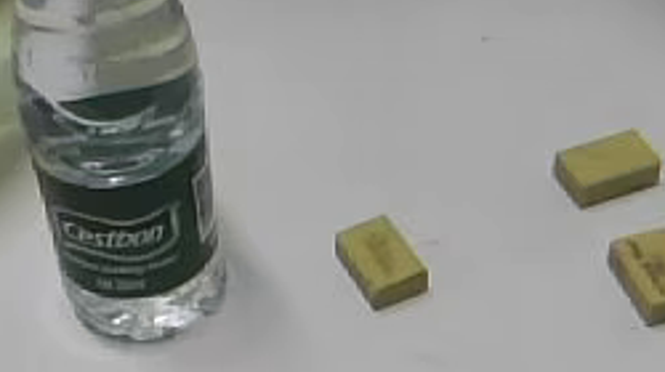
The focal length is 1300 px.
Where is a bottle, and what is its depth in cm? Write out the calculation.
Location: (105, 57)
Edges: (18, 98), (198, 75)
Size in pixels = sqrt((198 - 18)^2 + (98 - 75)^2) = 181 px
Physical size ≈ 5.5 cm
Distance = focal length * physical size / size in pixels = 1300 * 5.5 / 181 = 39.5 cm
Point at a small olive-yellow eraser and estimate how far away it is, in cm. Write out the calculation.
Location: (615, 166)
Edges: (561, 183), (654, 152)
Size in pixels = sqrt((654 - 561)^2 + (183 - 152)^2) = 98 px
Physical size ≈ 3.6 cm
Distance = focal length * physical size / size in pixels = 1300 * 3.6 / 98 = 47.8 cm
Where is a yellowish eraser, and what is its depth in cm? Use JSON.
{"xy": [384, 264], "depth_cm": 46.1}
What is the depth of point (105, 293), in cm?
44.5
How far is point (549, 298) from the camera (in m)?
0.455
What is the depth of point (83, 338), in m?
0.469
